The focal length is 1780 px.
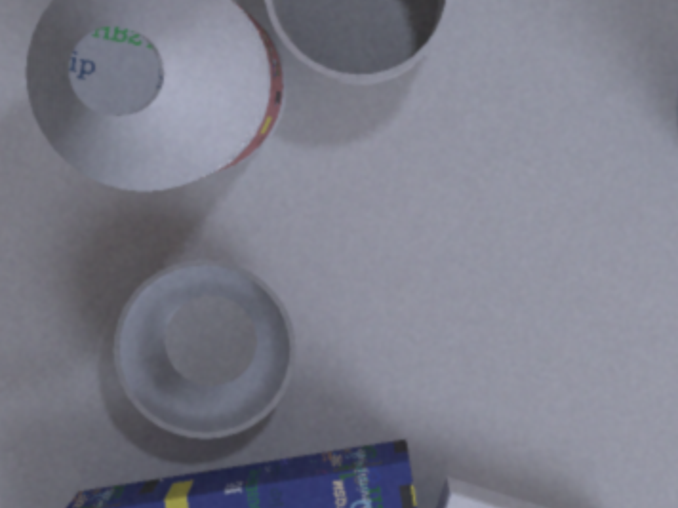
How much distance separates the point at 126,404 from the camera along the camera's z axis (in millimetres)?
936

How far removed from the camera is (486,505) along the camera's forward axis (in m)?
0.898

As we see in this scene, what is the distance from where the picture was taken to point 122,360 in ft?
2.952

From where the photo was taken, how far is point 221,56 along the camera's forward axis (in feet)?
2.193

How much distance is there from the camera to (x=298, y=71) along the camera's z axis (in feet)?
3.023

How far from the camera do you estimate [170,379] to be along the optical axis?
92.7 centimetres

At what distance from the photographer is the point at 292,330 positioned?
89.4cm

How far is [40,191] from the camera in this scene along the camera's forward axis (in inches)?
36.55

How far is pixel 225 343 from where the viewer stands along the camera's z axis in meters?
0.929
